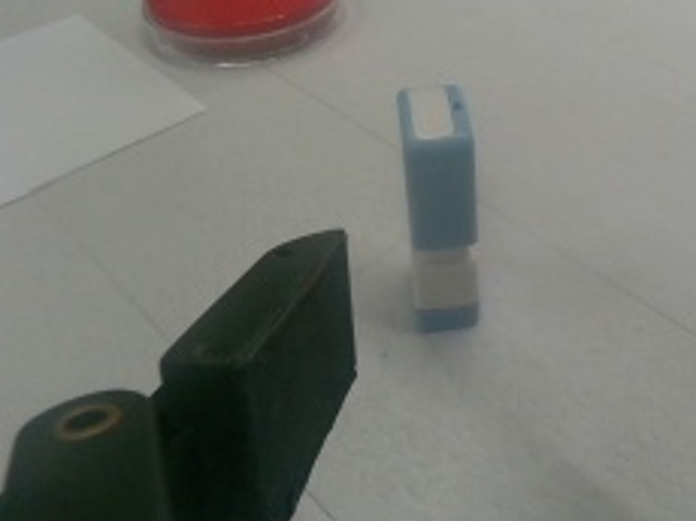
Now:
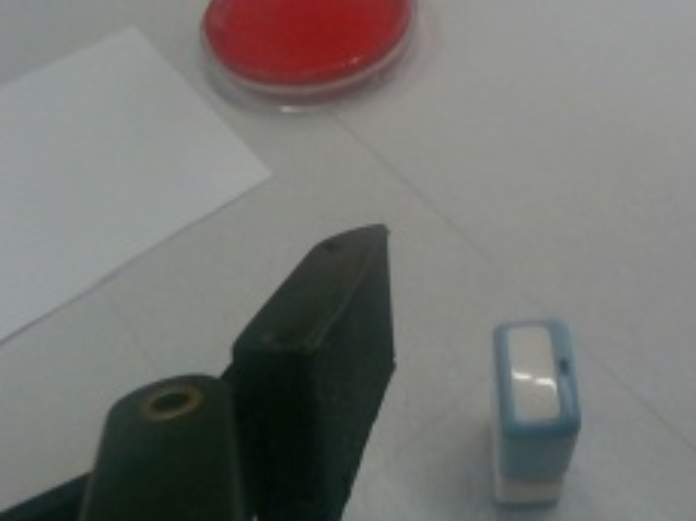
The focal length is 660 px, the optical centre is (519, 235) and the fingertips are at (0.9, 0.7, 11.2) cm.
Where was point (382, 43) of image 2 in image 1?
[312, 8]
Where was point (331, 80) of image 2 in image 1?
[262, 32]
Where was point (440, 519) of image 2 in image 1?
[364, 346]
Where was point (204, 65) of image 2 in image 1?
[144, 33]
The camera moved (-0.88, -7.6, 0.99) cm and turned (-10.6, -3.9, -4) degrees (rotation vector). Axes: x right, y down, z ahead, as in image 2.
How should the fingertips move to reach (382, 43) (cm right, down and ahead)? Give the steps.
Same point in image 1: (312, 8)
Lens distortion: small
Corrected for the turn = (312, 8) rotated by (10.6, 3.9, 4) degrees = (366, -147)
Disparity in y = -147 − 43 = -190 px
Pixels from centre = -147 − 235 = -382 px
Depth = (focal length × move down − pixels from centre × move ahead) / disparity = (660 × (-7.6) − (-382) × 0.99) / (-190) = (-5016 − (-378.18)) / (-190) = -4637.82 / (-190) = 24.4 cm
Right of the camera = (x − centre x) × depth / focal length = (382 − 519) × 24.4 / 660 = -5.1 cm
Down from the camera = (y − centre y) × depth / focal length = (43 − 235) × 24.4 / 660 = -7.1 cm
From the fingertips = (right, down, depth) − fingertips = (-5.1, -7.1, 24.4) − (0.9, 0.7, 11.2) = (-6.0, -7.8, 13.2) cm
Between the fingers? no
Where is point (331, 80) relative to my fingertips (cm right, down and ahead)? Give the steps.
Same point in image 1: (262, 32)
Lens distortion: small
Corrected for the turn = (262, 32) rotated by (10.6, 3.9, 4) degrees = (314, -122)
Disparity in y = -122 − 80 = -202 px
Pixels from centre = -122 − 235 = -357 px
Depth = (focal length × move down − pixels from centre × move ahead) / disparity = (660 × (-7.6) − (-357) × 0.99) / (-202) = (-5016 − (-353.43)) / (-202) = -4662.57 / (-202) = 23.1 cm
Right of the camera = (x − centre x) × depth / focal length = (331 − 519) × 23.1 / 660 = -6.6 cm
Down from the camera = (y − centre y) × depth / focal length = (80 − 235) × 23.1 / 660 = -5.4 cm
From the fingertips = (right, down, depth) − fingertips = (-6.6, -5.4, 23.1) − (0.9, 0.7, 11.2) = (-7.5, -6.1, 11.9) cm
Between the fingers? no
